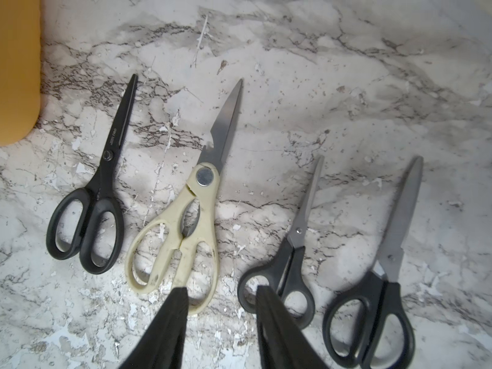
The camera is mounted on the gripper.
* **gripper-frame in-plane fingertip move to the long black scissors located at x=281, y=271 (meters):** 0.053 right, 0.050 down
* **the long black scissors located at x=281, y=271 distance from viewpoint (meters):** 0.172
